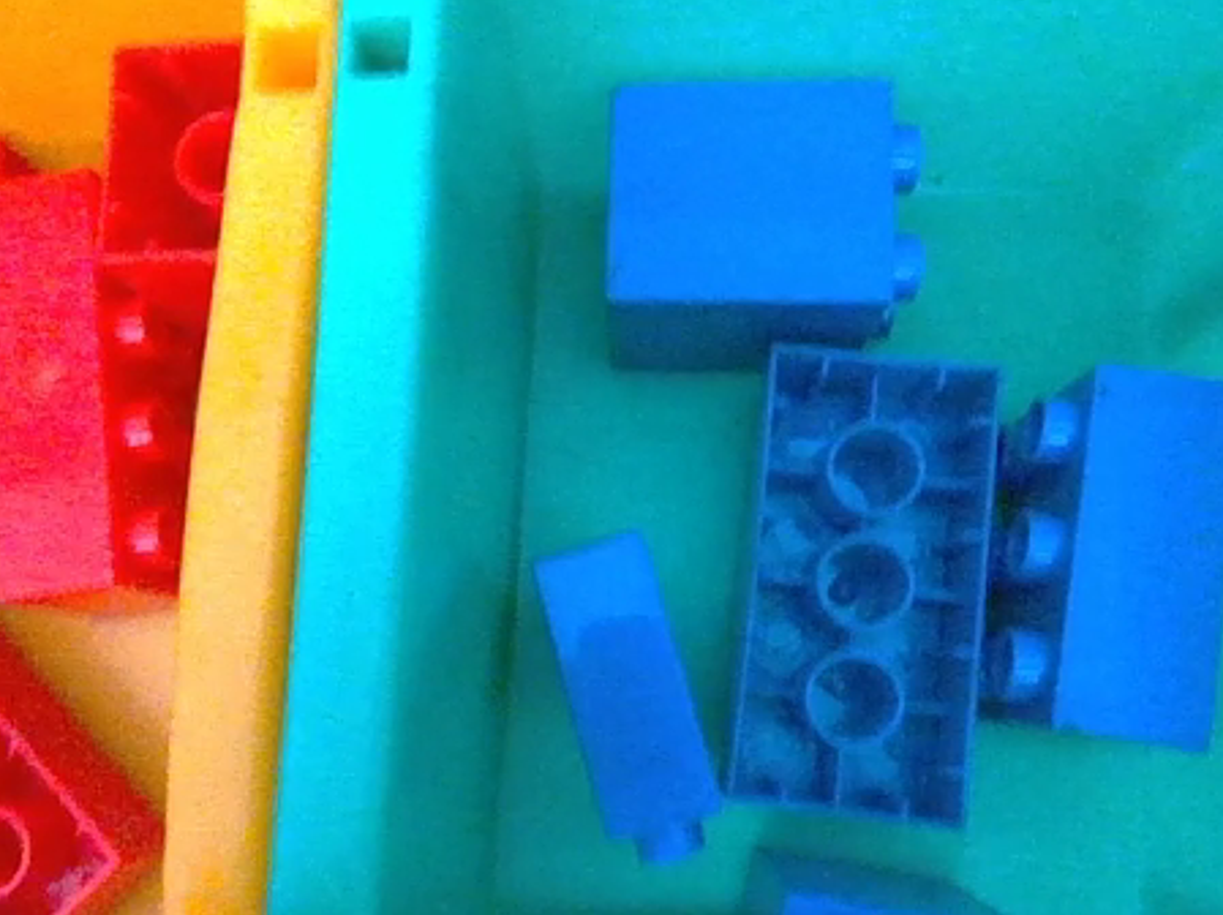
If this photo were printed on thin paper and held up to a light, would the blue brick near (875,483) look to the right or left of the blue lego near (1123,467) when seen from the back?
=> right
If I tell someone standing where the camera is to look right of the blue lego near (1123,467) to find the blue brick near (875,483), is that correct advice?
=> no
